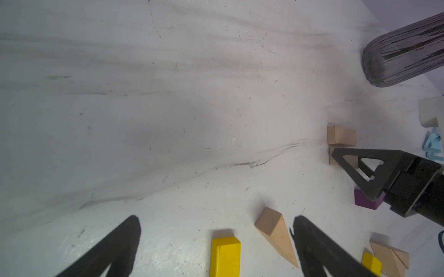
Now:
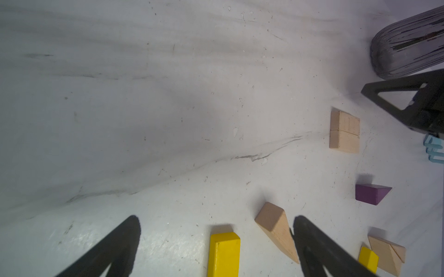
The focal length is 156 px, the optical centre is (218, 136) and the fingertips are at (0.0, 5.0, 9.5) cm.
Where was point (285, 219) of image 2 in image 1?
[284, 223]
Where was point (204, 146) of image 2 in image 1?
[204, 155]
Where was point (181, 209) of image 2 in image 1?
[184, 214]
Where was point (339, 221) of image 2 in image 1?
[339, 226]
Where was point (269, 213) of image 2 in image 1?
[267, 218]
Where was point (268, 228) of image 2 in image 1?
[267, 232]
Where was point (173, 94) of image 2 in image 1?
[176, 107]
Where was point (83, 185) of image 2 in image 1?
[95, 192]
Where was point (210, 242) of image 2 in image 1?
[212, 246]
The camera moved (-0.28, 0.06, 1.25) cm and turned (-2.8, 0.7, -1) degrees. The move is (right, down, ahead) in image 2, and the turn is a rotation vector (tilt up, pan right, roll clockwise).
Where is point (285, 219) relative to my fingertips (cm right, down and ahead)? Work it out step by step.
In image 1: (284, 223)
Lens distortion: small
With the camera's turn undone = (284, 223) rotated by (2.8, -0.7, 1) degrees = (279, 214)
Shift in x = 279 - 285 = -6 px, too small to triangulate
Depth ≈ 17.2 cm
Right of the camera ≈ 7.4 cm
Down from the camera ≈ 8.5 cm
From the fingertips = (right, down, depth) - fingertips = (7.4, 8.5, 17.2) - (0.0, 5.0, 9.5) = (7.4, 3.5, 7.7) cm
Between the fingers? no
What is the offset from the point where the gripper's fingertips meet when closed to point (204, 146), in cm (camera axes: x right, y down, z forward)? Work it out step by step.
In image 1: (204, 155)
Lens distortion: small
With the camera's turn undone = (204, 155) rotated by (2.8, -0.7, 1) degrees = (202, 147)
Shift in x = 202 - 204 = -2 px, too small to triangulate
Depth ≈ 16.6 cm
Right of the camera = (x - centre x) · depth / focal length = (204 - 218) · 16.6 / 156 = -1.5 cm
Down from the camera = (y - centre y) · depth / focal length = (146 - 136) · 16.6 / 156 = 1.1 cm
From the fingertips = (right, down, depth) - fingertips = (-1.5, 1.1, 16.6) - (0.0, 5.0, 9.5) = (-1.5, -3.9, 7.1) cm
Between the fingers? no
